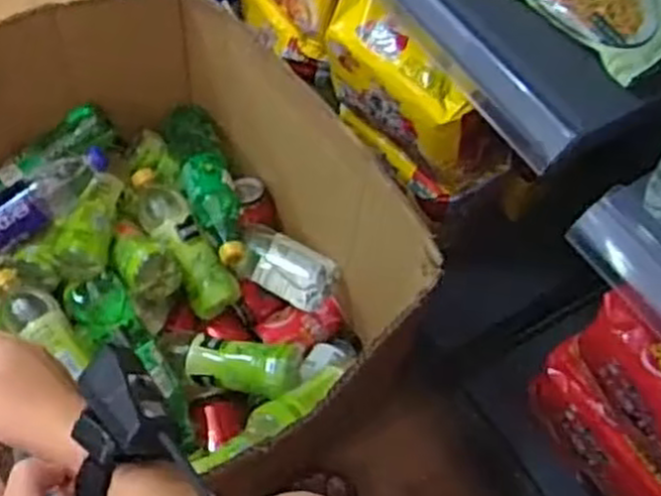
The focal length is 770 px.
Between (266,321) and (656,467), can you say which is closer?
(656,467)

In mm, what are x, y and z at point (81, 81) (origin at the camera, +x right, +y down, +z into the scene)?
(-318, -212, 960)

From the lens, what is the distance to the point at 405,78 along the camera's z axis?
0.80 meters

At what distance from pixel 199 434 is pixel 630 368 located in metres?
0.50

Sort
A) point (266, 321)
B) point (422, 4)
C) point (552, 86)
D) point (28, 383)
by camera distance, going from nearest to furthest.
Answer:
1. point (28, 383)
2. point (552, 86)
3. point (422, 4)
4. point (266, 321)

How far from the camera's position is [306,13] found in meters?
0.94

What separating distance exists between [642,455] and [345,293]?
39.4cm

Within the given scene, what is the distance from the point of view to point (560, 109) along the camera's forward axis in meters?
0.65

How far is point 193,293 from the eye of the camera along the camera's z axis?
94.5 centimetres

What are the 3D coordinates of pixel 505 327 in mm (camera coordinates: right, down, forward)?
(213, 96, 967)

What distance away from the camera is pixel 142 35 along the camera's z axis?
0.93 meters

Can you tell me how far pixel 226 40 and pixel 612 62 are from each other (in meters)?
0.45

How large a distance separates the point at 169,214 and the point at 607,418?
559 mm

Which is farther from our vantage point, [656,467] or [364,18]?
[364,18]

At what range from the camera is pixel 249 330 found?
3.324 ft

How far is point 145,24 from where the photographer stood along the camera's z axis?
0.91 m

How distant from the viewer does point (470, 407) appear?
39.83 inches

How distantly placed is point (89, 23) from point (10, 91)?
128 millimetres

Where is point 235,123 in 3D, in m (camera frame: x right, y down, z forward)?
(-0.131, -0.170, 1.044)

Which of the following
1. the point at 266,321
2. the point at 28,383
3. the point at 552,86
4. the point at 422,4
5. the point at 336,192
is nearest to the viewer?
the point at 28,383

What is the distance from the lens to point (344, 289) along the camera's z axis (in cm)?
99.6

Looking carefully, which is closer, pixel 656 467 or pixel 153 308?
pixel 656 467

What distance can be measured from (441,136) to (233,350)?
1.174 ft
